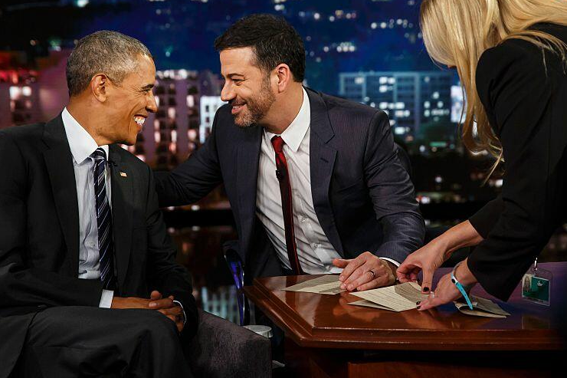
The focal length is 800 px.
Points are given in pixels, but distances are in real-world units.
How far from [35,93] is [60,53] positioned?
267 mm

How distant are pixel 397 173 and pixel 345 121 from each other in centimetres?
26

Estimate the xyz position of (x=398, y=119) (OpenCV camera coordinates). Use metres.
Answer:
(0.69, -0.42, 4.79)

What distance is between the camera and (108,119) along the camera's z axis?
7.92ft

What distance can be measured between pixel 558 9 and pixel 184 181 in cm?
157

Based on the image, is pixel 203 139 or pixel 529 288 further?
pixel 203 139

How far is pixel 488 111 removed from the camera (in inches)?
70.2

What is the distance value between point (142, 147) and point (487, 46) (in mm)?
3075

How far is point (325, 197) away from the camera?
9.00 ft

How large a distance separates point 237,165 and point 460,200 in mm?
2399

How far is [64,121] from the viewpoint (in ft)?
7.84

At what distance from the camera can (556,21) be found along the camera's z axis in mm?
1768

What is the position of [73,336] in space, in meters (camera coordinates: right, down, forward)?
(-0.51, 0.36, 1.98)

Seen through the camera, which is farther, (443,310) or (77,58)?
(77,58)

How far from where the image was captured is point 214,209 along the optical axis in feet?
15.0

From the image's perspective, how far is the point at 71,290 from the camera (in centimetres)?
214

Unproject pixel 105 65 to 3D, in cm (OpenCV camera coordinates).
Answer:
(-53, -37, 242)

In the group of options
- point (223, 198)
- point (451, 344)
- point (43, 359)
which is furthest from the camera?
point (223, 198)

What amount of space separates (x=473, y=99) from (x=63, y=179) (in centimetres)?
116

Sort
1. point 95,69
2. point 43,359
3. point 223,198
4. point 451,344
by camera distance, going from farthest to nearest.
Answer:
point 223,198
point 95,69
point 43,359
point 451,344

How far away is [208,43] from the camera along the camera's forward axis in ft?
15.8

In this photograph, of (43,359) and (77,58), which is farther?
(77,58)

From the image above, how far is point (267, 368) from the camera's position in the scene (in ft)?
6.93
